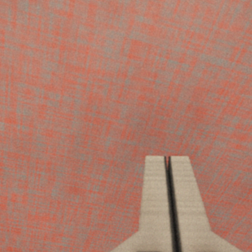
[request] Is it pixel (238,143) or pixel (173,66) that's farther from the camera?
[reply] Pixel (238,143).
[request] How far are pixel (238,143) and pixel (61,112) from each other?
[reply] 10.1 cm.
[request] what is distance of pixel (61,112) to the camera
[reply] 16.5 cm.
[request] Distance, pixel (173,66) to pixel (39,86)?
[reply] 6.9 cm.
[request] At what distance from the camera does pixel (62,82) appear?
[reply] 15.5 cm.
[request] Please tell me the depth of pixel (121,115) as seen from the camera.
[reply] 16.4 cm.
